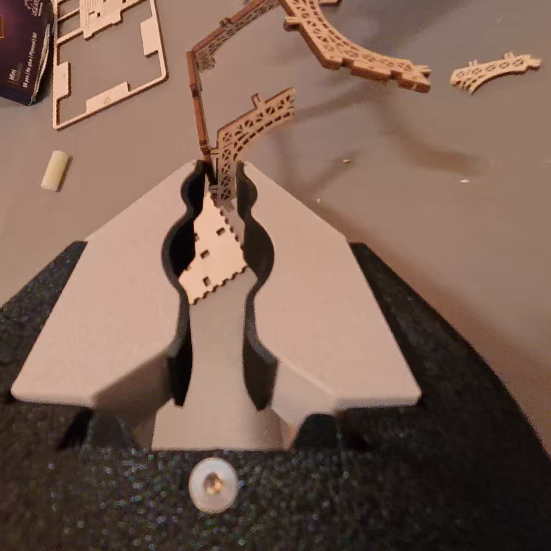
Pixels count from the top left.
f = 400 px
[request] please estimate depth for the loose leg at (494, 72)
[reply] ~7.1 in
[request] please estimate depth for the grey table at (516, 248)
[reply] ~6.6 in
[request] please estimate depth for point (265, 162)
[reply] ~7.9 in
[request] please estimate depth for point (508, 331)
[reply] ~6.4 in
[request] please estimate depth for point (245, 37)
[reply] ~8.8 in
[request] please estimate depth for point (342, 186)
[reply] ~7.4 in
